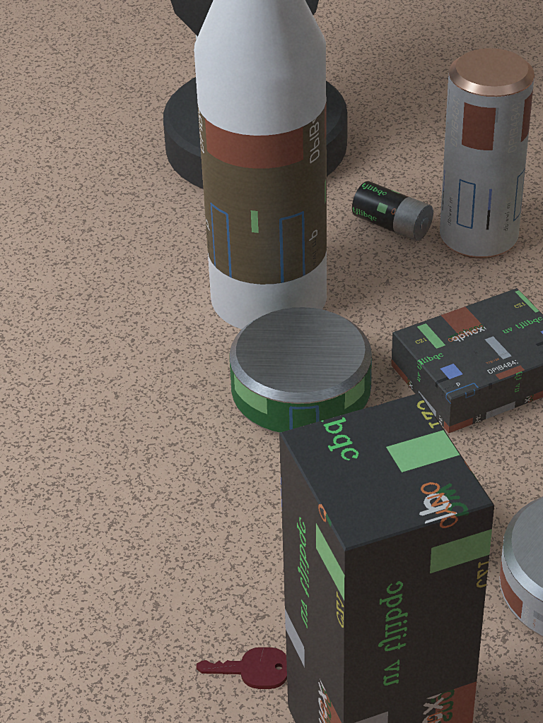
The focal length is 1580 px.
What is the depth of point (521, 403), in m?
0.945
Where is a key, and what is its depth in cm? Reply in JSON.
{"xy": [253, 668], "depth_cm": 80.4}
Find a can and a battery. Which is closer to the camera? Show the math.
Can: at (299, 368), depth ≈ 92.4 cm
Battery: at (392, 210), depth ≈ 106.0 cm
Depths: 92.4 < 106.0
Closer to the camera: can
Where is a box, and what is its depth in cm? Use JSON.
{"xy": [382, 568], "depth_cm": 62.5}
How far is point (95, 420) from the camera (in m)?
0.947
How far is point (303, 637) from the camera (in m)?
0.715
